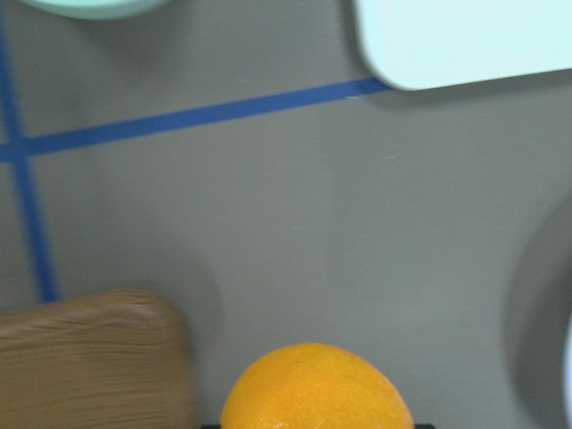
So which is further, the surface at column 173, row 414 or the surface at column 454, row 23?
The surface at column 454, row 23
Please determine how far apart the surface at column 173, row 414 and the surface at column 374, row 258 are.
About 14.8 centimeters
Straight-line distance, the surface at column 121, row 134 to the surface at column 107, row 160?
About 1.6 centimeters
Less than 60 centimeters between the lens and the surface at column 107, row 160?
Yes
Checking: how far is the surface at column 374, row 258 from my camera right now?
About 26.3 centimeters
